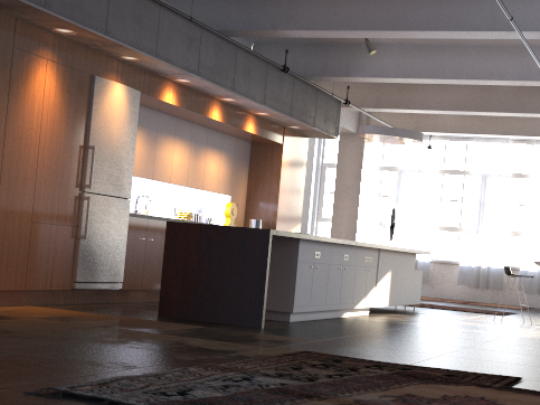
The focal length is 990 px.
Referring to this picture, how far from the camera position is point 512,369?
7576 millimetres

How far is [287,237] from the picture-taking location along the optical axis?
35.2 feet

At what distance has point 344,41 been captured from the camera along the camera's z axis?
14.9m

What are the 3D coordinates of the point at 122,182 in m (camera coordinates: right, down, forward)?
(-1.65, -0.22, 11.18)

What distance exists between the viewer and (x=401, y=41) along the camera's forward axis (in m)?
14.5

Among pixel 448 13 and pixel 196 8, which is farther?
pixel 196 8

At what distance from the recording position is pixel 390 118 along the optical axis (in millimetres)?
20663

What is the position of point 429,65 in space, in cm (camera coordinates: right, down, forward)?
(235, -201, 1452)

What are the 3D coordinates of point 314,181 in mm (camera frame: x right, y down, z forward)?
(1092, -500, 24095)

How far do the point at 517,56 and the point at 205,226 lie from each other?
6.32 meters

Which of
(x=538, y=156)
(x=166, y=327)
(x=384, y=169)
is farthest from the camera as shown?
(x=384, y=169)

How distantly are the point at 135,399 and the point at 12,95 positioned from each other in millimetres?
5537

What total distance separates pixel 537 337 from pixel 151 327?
5274mm

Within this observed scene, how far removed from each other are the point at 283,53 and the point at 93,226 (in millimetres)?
5785

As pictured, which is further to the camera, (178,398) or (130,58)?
(130,58)

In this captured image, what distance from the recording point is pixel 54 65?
9.99 m

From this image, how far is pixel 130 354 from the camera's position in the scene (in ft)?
21.3

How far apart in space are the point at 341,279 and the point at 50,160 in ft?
12.9

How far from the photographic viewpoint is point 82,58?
1043 centimetres

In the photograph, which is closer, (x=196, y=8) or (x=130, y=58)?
(x=130, y=58)

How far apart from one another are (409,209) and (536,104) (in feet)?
22.4

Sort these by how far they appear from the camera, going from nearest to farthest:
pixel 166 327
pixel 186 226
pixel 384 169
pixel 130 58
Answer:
1. pixel 166 327
2. pixel 186 226
3. pixel 130 58
4. pixel 384 169

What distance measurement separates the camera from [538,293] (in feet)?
71.2
